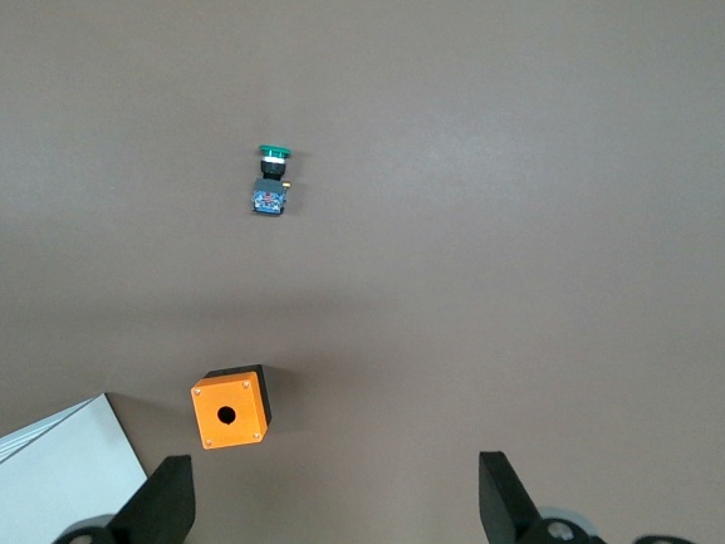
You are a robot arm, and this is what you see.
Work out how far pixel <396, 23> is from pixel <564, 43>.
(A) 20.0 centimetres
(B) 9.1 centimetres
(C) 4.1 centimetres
A
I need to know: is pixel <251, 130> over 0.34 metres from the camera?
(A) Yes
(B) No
A
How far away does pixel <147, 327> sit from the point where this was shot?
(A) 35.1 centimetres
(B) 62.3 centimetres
B
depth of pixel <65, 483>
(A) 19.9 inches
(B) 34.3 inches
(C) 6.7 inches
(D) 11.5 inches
A
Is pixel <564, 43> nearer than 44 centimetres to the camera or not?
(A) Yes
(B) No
B
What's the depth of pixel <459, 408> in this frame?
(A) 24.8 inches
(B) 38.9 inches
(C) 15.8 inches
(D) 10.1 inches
A
